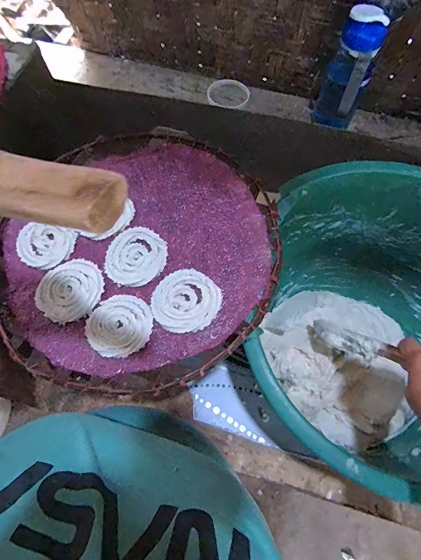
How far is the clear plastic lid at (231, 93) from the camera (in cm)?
71.2
